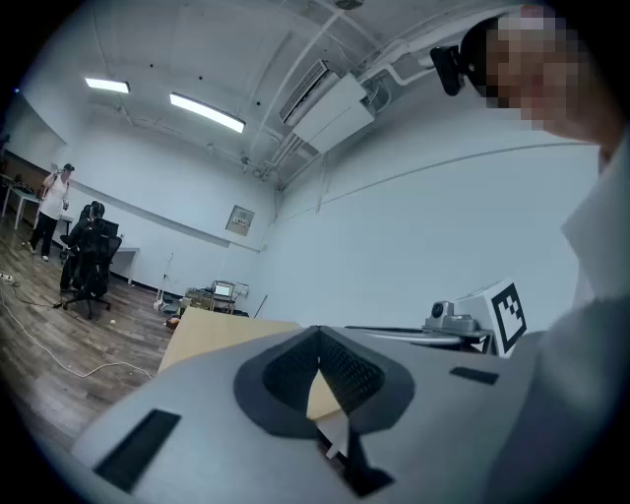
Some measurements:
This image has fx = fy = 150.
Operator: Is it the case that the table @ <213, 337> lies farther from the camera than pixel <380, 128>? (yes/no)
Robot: No.
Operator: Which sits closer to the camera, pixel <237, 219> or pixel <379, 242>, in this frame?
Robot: Pixel <379, 242>.
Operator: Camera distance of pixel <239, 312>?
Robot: 2.96 m.
